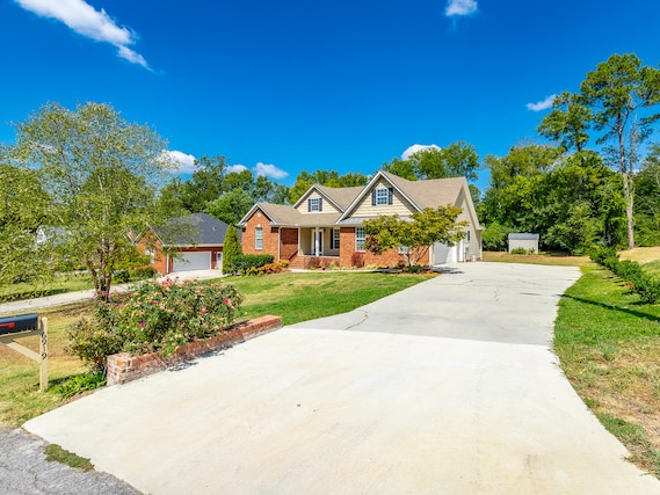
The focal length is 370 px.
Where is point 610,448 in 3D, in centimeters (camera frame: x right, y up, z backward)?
(248, -178, -332)

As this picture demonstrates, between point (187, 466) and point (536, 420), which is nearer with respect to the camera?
point (187, 466)

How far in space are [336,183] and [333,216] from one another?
25741mm

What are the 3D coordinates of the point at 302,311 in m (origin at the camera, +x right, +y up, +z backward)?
(-0.81, -1.83, -10.57)

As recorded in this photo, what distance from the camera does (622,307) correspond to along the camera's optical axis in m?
9.42

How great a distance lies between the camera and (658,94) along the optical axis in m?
26.8

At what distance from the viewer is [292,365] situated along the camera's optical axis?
5627 millimetres

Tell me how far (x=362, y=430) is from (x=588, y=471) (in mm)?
1874

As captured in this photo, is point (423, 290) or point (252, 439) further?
point (423, 290)

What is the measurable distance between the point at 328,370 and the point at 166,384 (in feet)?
7.34

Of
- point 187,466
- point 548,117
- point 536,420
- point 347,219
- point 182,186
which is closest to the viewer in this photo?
point 187,466

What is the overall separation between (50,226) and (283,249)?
52.1 ft

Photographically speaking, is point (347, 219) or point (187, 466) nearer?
point (187, 466)

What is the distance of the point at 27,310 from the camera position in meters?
15.1

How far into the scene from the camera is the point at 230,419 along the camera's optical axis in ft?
12.9

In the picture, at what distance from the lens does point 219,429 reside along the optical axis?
3730mm

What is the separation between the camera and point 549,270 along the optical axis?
19.9m

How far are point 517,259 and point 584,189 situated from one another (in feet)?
31.8

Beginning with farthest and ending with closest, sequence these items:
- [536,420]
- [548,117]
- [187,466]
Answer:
[548,117] → [536,420] → [187,466]

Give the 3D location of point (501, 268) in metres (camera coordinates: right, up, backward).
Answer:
(9.71, -1.18, -21.12)

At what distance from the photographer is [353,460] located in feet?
10.4

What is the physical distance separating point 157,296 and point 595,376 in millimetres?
6448

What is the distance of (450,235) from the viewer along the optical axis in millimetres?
18282
